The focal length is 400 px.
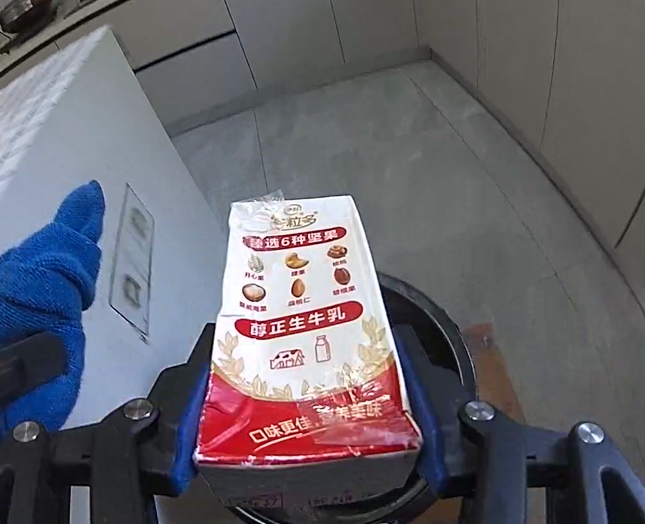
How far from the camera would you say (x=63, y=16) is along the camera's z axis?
4.230 ft

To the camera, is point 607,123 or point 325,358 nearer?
point 325,358

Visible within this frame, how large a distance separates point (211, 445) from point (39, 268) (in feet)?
0.34

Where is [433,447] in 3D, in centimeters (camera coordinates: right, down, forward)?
(2.4, 4.0, 7.6)

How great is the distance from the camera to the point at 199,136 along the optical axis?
5.895 ft

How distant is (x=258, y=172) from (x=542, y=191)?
3.583ft

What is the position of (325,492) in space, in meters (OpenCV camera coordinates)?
(0.001, 0.062, 0.092)

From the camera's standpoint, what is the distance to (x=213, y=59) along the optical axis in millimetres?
1578

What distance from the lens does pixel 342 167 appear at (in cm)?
146.5

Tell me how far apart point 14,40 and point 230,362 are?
2.24m

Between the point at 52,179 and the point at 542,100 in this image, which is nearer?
the point at 52,179

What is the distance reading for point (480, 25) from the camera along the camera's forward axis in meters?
1.17

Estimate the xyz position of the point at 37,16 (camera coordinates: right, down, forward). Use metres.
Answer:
(-1.433, -1.206, 1.288)

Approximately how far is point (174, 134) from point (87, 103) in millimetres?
1608

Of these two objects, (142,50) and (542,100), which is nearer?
(542,100)

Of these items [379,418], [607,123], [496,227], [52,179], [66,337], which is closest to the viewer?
[379,418]

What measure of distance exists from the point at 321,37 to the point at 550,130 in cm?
110.9

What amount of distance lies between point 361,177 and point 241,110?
0.83 meters

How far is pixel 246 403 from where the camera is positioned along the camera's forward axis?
0.09 m

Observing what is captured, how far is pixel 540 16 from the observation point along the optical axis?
32.63 inches

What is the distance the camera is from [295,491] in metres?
0.09

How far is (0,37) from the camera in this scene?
4.722 ft

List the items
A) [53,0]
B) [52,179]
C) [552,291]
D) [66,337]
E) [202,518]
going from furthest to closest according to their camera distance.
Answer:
[53,0], [552,291], [202,518], [52,179], [66,337]
